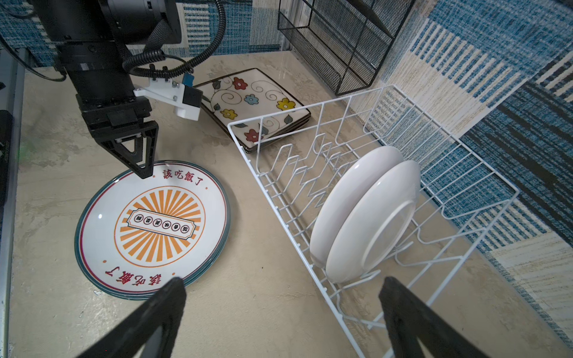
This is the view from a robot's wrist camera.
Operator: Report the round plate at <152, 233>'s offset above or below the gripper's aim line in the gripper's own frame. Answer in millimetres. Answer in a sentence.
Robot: The up/down move of the end effector in its own frame that lines it up with the round plate at <152, 233> is 125 millimeters down.
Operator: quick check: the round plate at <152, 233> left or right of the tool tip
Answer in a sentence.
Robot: From the hand's current position, the round plate at <152, 233> is to the left.
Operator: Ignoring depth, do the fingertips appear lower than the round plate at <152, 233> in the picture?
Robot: Yes.
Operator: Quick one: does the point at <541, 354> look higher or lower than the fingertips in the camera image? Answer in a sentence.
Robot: The point at <541, 354> is lower in the camera image.
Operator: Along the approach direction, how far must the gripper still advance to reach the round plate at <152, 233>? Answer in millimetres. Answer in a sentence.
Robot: The gripper's remaining advance to be level with the round plate at <152, 233> is 180 millimeters.
